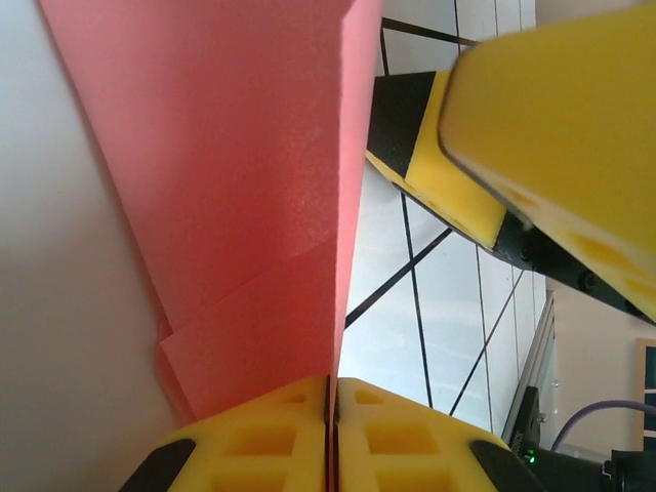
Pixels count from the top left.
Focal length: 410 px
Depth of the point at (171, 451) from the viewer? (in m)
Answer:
0.061 m
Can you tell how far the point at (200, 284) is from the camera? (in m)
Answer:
0.082 m
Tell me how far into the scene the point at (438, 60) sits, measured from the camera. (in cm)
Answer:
20.7 cm
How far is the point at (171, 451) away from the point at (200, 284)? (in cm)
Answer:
3.1 cm
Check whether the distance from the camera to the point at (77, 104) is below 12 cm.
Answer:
Yes
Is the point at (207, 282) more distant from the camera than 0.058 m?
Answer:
Yes
